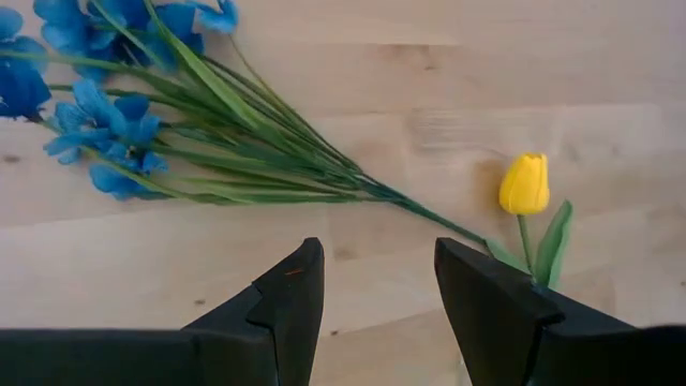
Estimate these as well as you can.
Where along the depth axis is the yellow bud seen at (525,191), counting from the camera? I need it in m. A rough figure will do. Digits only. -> 0.24
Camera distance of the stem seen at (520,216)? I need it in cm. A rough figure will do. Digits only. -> 27
